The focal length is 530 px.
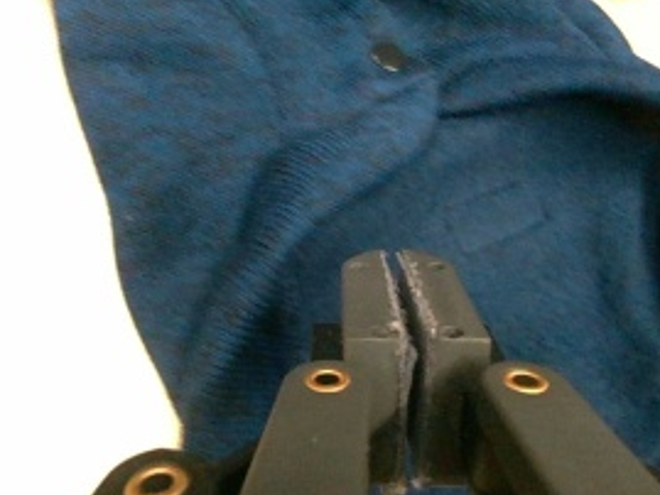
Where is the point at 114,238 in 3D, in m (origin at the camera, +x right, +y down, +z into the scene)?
(-0.067, -0.003, 0.167)

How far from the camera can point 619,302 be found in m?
0.17

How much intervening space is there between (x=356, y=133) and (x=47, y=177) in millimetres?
101

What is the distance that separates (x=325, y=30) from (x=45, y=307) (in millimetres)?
130

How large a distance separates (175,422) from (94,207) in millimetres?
74

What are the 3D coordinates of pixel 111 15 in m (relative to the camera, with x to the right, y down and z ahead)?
(-0.073, -0.078, 0.182)

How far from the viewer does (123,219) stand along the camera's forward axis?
168 millimetres

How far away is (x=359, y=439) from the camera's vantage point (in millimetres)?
60

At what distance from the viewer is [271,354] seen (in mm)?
154

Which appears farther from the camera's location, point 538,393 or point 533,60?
point 533,60

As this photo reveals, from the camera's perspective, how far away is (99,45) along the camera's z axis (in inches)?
7.13

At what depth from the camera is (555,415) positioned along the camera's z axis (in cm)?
6.4

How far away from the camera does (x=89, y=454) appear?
151mm

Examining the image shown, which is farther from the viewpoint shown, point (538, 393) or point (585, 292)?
point (585, 292)

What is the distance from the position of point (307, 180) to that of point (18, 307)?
9.5 cm

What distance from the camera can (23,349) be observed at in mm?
158

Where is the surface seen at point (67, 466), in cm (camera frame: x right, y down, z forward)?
(-7.4, 6.2, 14.9)

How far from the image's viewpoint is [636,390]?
167 millimetres

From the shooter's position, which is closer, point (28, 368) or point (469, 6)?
point (28, 368)

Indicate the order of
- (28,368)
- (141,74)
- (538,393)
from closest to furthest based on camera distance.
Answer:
1. (538,393)
2. (28,368)
3. (141,74)

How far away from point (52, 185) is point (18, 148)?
1.8cm

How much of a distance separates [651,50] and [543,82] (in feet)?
0.24

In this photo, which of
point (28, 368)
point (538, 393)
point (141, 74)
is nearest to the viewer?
point (538, 393)
